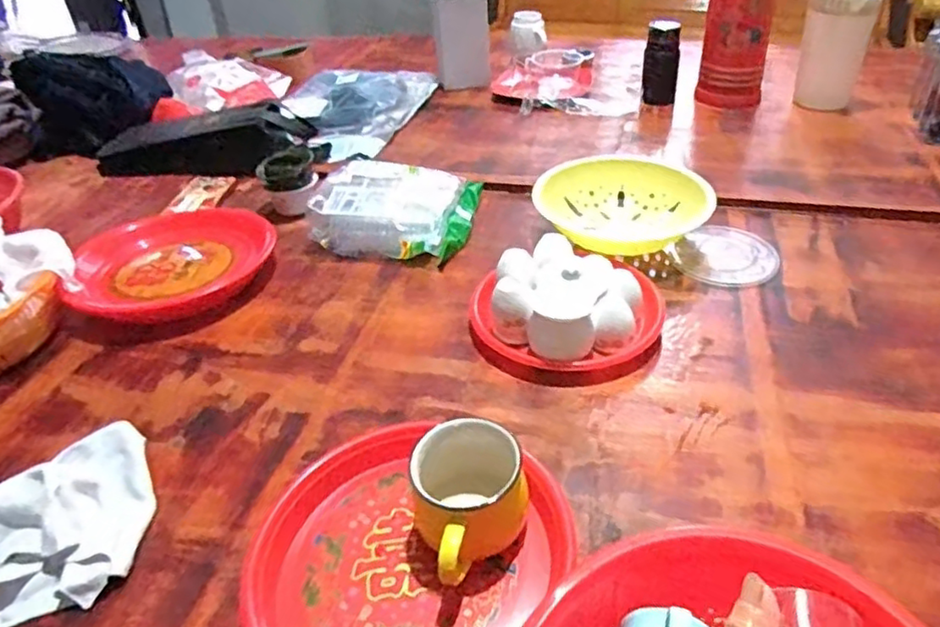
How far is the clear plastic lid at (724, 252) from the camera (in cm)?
88.8
